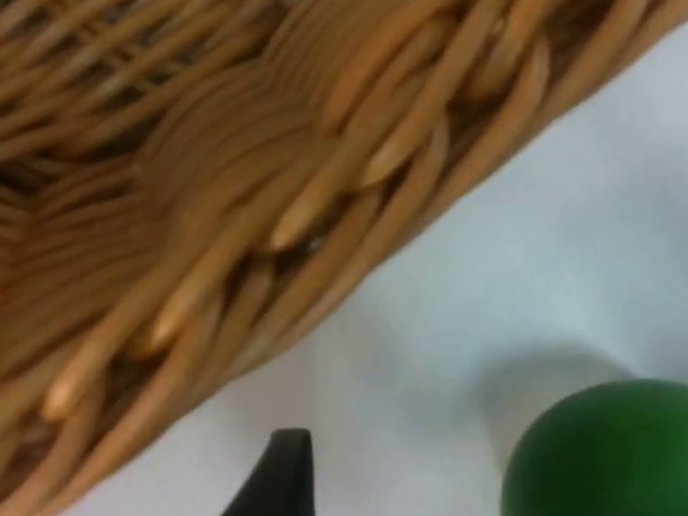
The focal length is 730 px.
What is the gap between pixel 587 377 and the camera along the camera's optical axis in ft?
0.456

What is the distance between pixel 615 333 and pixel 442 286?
33mm

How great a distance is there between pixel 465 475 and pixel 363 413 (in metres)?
0.022

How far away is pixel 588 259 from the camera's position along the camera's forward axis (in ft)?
0.458

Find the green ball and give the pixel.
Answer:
(617, 474)

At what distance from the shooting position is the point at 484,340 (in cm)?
13.5

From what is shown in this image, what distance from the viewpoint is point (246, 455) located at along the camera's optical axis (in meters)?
0.134

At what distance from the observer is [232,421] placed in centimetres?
13.1

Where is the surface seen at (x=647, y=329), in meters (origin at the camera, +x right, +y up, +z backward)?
(0.056, -0.013, -0.138)

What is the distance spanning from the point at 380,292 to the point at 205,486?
0.156 feet

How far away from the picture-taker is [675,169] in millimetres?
141

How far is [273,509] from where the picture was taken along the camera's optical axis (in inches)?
3.43

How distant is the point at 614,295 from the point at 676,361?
0.054 ft

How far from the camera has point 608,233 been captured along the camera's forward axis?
0.449ft

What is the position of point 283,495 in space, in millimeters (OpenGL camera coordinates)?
(-7, -29, -91)
